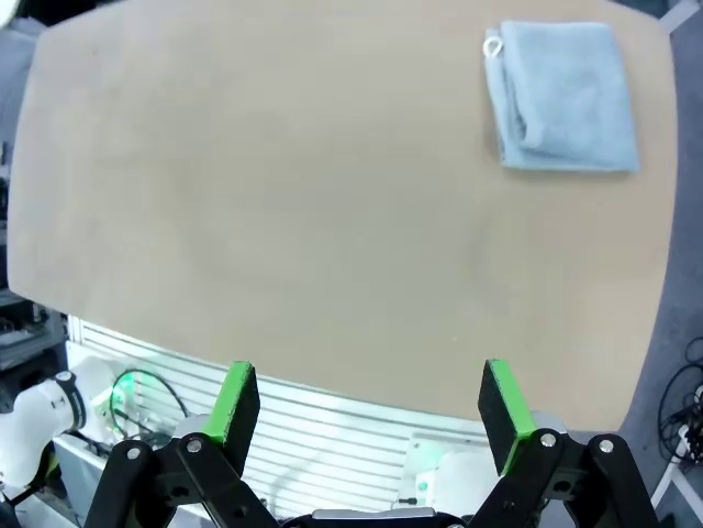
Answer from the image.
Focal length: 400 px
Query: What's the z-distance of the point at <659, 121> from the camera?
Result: about 0.384m
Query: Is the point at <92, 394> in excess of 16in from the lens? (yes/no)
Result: yes
